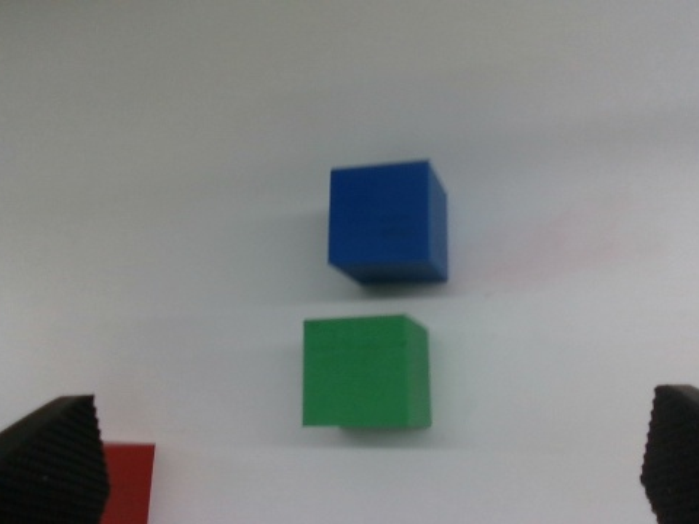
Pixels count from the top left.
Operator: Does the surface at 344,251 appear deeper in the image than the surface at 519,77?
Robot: no
